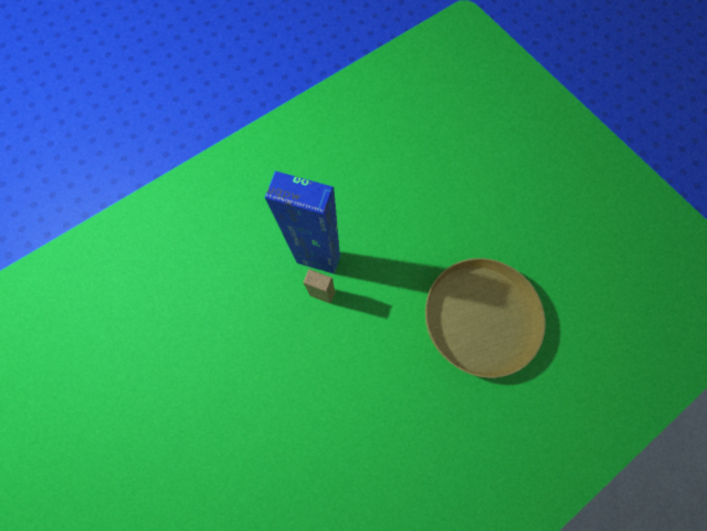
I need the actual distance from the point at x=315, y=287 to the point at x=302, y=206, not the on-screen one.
approximately 85 millimetres

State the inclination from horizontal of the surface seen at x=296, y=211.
approximately 89 deg

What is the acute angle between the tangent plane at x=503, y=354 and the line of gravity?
approximately 90 deg

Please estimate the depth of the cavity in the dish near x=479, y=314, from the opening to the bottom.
approximately 14 millimetres

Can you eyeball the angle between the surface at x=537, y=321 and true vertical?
approximately 13 deg

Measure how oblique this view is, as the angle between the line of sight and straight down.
approximately 16 deg

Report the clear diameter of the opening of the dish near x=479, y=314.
approximately 96 millimetres

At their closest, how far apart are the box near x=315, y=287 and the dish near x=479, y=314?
approximately 77 millimetres

